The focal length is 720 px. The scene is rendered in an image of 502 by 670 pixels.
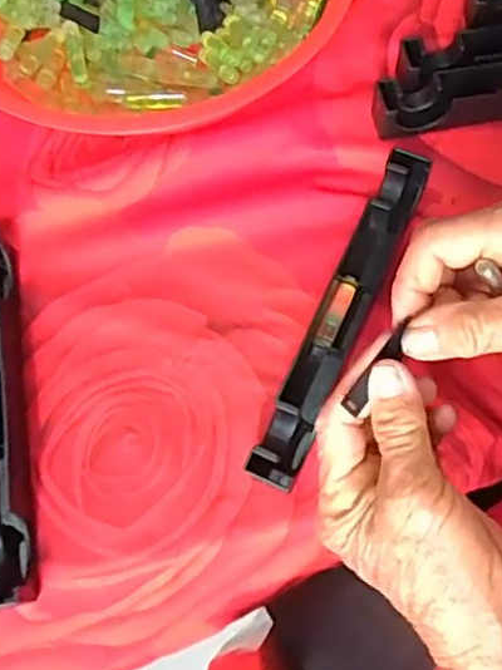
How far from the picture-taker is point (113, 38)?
1.446ft

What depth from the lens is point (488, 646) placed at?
25.3cm

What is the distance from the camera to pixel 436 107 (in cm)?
40.8

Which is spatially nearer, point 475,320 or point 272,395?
point 475,320

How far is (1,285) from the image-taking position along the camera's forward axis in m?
0.420

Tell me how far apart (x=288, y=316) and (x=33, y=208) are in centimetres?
16.5

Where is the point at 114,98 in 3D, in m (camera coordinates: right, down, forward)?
(-0.082, -0.143, 0.432)

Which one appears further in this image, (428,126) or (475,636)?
(428,126)

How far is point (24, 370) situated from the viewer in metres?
0.409

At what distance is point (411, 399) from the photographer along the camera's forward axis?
0.281m

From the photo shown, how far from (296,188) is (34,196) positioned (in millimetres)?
156

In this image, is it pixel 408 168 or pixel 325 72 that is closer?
pixel 408 168

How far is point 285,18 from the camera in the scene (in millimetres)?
436

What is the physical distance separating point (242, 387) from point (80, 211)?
0.474ft

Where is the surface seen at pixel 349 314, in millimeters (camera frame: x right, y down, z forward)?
(55, -12, 399)

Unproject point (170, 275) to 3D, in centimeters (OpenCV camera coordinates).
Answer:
(-4.6, -3.5, 41.8)

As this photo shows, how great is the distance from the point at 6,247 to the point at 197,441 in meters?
0.160

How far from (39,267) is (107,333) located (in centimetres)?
5.9

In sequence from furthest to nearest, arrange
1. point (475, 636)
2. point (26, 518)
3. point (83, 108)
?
point (83, 108)
point (26, 518)
point (475, 636)

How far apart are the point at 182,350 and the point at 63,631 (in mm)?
157

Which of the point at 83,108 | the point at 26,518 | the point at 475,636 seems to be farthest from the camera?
the point at 83,108

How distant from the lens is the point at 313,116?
43.2 centimetres

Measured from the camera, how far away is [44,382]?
406 millimetres
